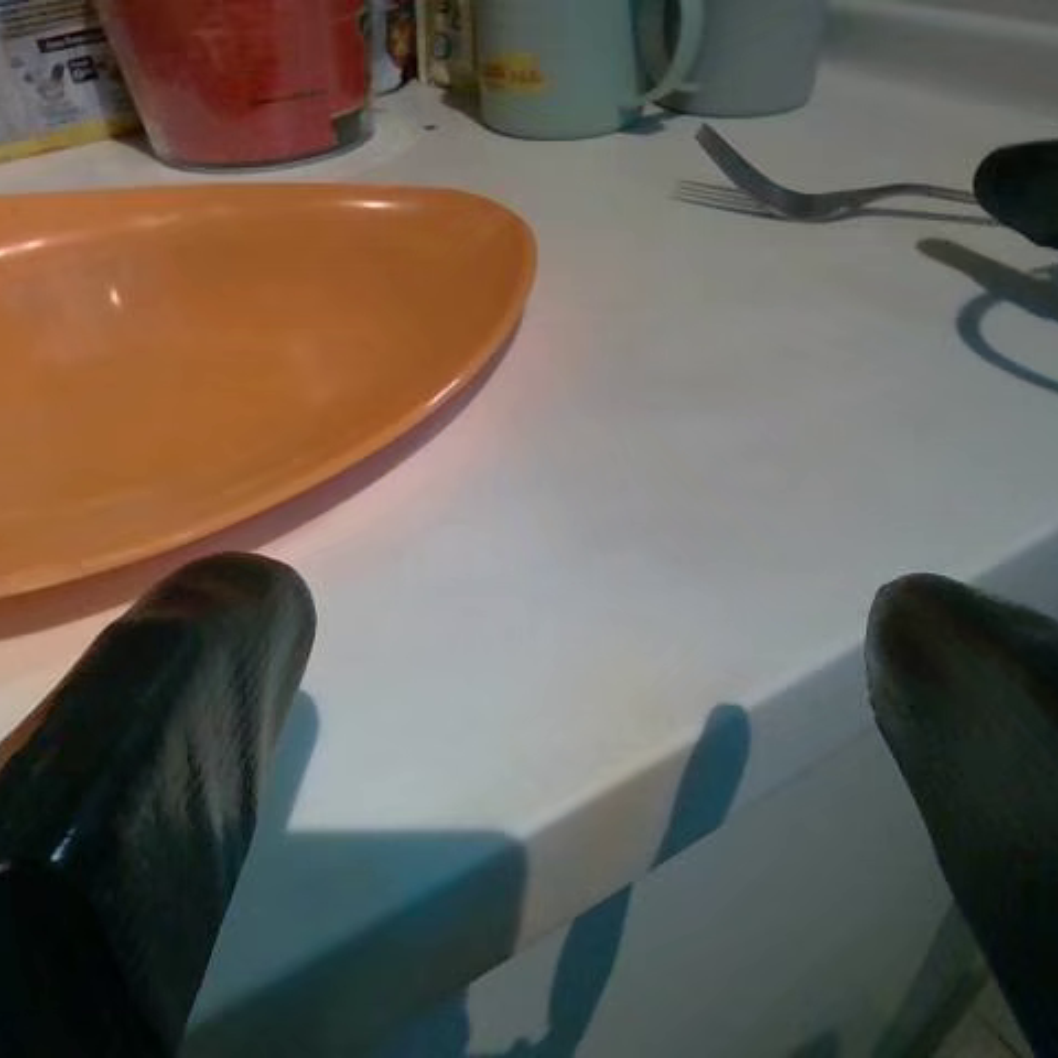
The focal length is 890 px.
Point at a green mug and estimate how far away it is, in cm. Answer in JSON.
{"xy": [565, 65], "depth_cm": 39.4}
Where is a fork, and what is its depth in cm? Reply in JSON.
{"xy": [792, 203], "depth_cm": 32.9}
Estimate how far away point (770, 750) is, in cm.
16.2
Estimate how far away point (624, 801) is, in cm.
14.4
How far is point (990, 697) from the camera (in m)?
0.078
